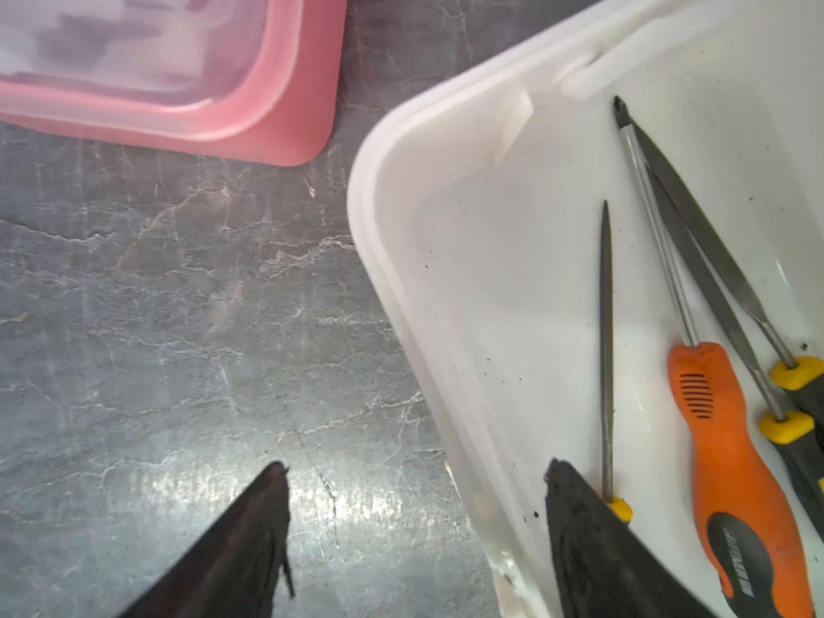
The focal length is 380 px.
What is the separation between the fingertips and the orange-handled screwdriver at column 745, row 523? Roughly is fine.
13 centimetres
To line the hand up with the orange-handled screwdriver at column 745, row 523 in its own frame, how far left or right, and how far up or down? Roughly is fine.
right by 12 centimetres and down by 5 centimetres
